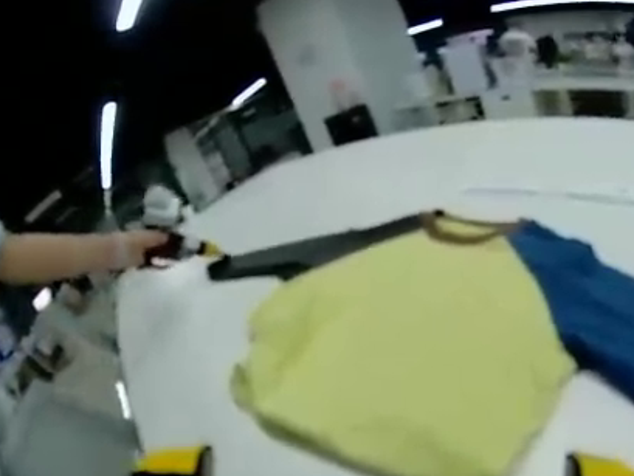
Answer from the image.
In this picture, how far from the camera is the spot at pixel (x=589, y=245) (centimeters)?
Approx. 23.7 centimeters
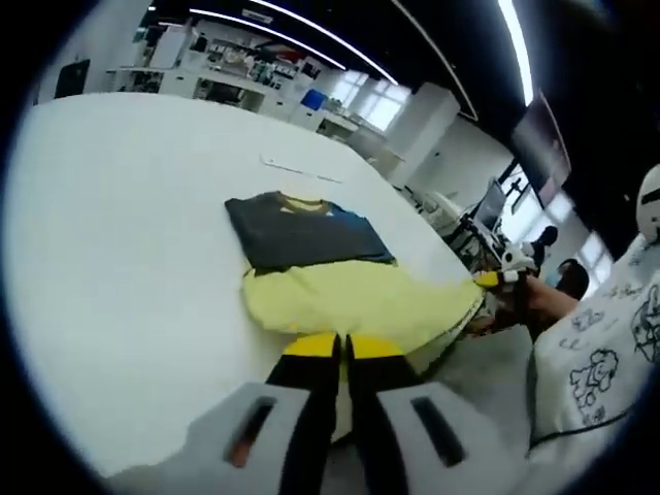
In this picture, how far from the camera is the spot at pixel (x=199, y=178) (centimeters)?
Approx. 35.1 centimeters
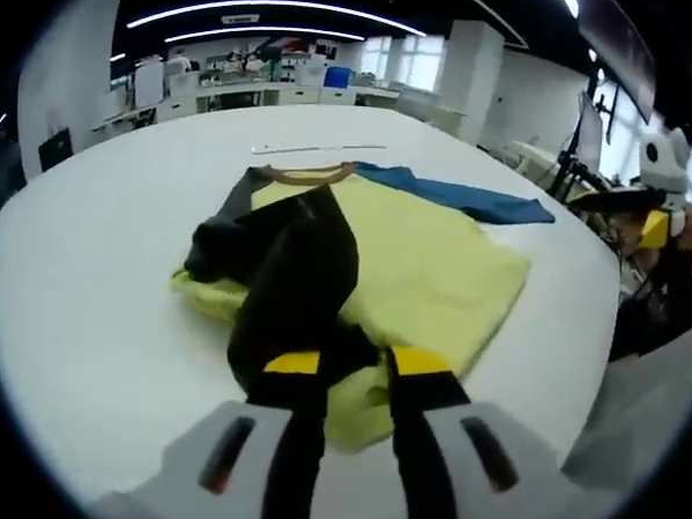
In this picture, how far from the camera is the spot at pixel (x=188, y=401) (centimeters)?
Approx. 11.3 centimeters
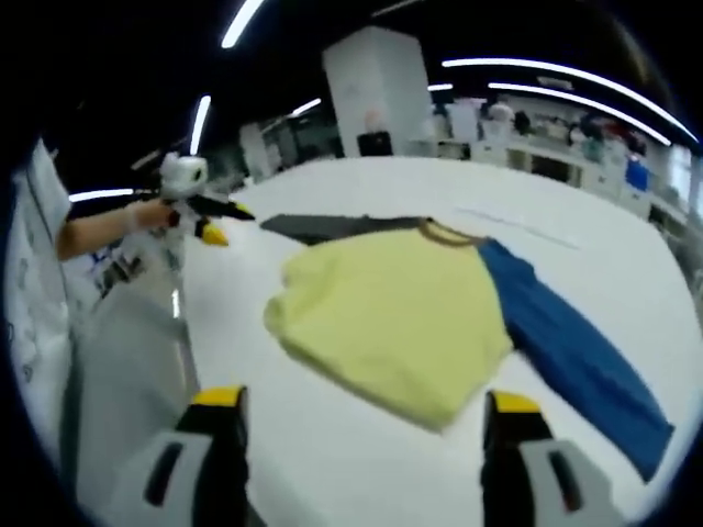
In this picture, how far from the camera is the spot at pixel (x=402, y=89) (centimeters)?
Approx. 214.4 centimeters
